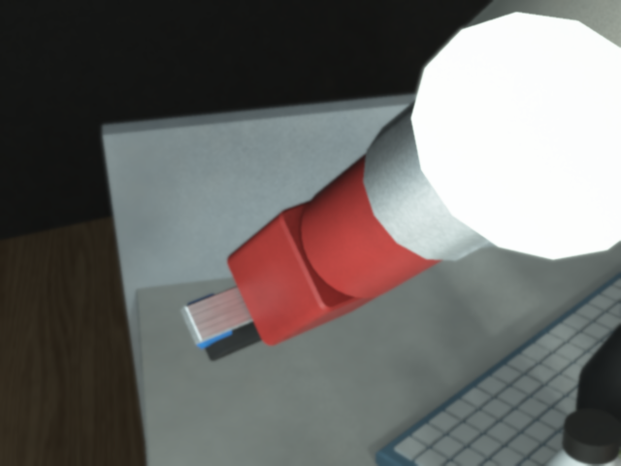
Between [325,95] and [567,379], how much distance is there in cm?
220.5

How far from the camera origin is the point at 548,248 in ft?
0.89

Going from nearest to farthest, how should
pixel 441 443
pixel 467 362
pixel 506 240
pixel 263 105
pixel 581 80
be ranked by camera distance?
1. pixel 581 80
2. pixel 506 240
3. pixel 441 443
4. pixel 467 362
5. pixel 263 105

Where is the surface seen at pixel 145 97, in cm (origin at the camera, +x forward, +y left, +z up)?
(281.1, 41.5, 33.9)

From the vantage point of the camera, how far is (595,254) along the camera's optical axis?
1042 millimetres

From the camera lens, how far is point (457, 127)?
0.874 ft

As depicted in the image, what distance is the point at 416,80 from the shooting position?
309.2 cm

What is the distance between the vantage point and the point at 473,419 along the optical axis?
822 millimetres

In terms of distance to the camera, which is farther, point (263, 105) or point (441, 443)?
point (263, 105)

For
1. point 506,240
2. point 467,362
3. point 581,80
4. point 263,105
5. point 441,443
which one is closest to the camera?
point 581,80

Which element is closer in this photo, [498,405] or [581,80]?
[581,80]

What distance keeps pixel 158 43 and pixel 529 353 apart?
2.03m

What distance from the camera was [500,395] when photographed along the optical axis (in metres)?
0.84

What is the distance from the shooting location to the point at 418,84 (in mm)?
3102

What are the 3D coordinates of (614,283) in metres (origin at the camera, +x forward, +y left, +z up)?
(0.969, -0.263, -0.044)

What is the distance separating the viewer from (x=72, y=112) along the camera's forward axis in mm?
2757

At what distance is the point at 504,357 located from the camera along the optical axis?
2.993 feet

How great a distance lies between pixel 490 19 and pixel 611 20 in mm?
26

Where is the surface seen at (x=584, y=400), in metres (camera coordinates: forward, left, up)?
(0.647, -0.158, -0.097)

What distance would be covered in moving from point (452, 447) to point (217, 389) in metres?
0.20

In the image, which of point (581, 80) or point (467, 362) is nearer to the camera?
point (581, 80)

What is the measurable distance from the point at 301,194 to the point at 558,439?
32.5cm

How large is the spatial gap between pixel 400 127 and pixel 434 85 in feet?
0.18
